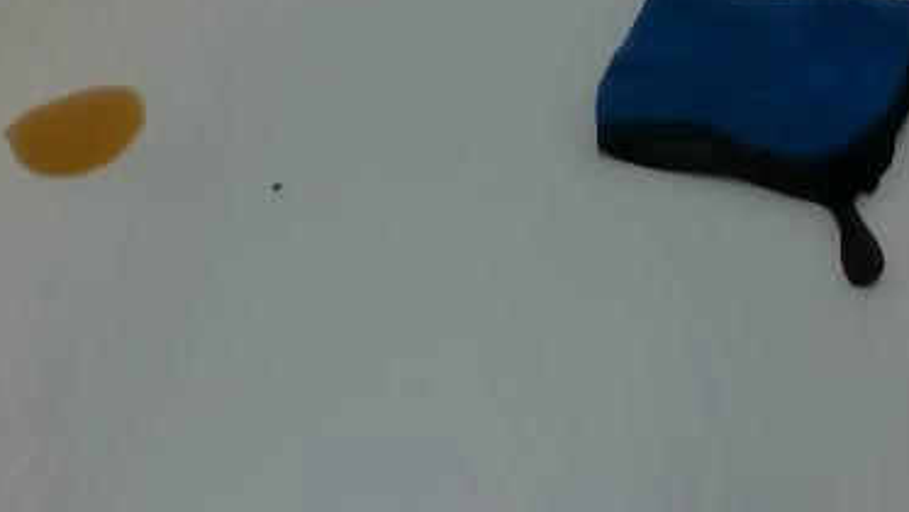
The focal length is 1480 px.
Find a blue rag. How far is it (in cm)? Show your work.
Pixel: (785, 93)
Opposite edges: (603, 78), (893, 144)
Size in the image = sqrt((893 - 603)^2 + (144 - 78)^2) = 297 px
Actual size ≈ 11.7 cm
Depth = focal length * actual size / size in the image = 1480 * 11.7 / 297 = 58.3 cm
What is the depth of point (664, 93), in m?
0.599
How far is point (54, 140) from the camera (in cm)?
62.7
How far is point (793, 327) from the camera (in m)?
0.549
